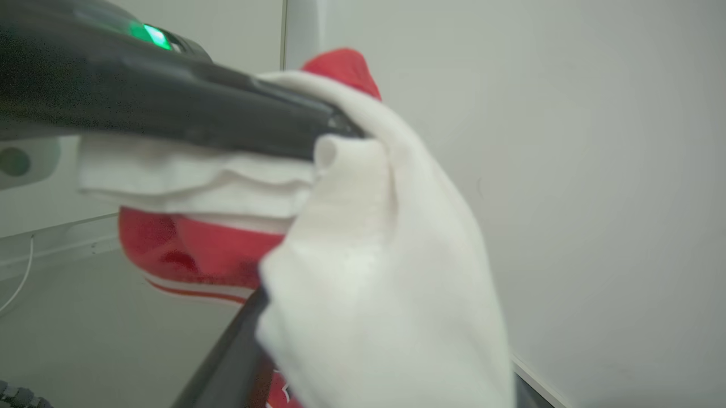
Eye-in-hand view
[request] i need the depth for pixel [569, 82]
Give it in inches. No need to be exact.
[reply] 14 inches.
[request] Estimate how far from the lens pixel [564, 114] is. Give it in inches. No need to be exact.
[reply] 14 inches.
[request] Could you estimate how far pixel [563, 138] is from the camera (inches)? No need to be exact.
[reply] 15 inches.
